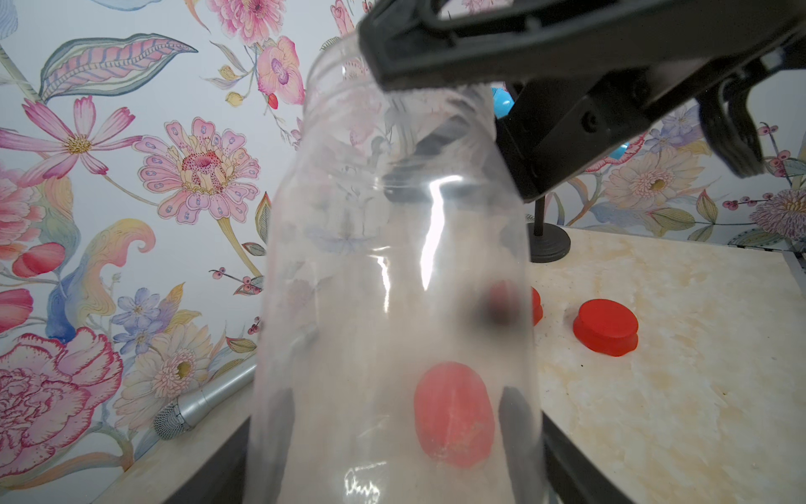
how much left or right till im lined up with the red lid near (x=605, y=324)
(Unit: centimetres)
right: 27.3
